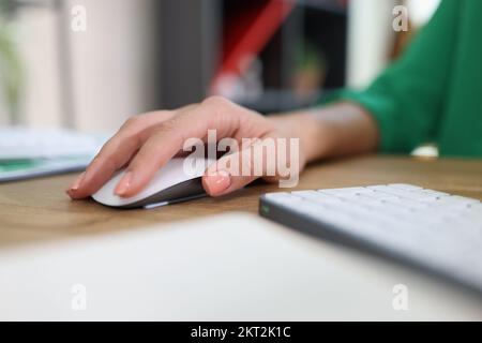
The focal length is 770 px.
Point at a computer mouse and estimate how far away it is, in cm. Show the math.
Location: (161, 185)
Opposite edges: (95, 200), (214, 161)
Size in the image = sqrt((214 - 95)^2 + (200 - 161)^2) = 125 px
Real size: about 8.5 cm
Distance = focal length * real size / size in the image = 770 * 8.5 / 125 = 52.4 cm
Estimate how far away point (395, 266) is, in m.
0.389
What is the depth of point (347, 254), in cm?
40.9
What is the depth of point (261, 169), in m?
0.562
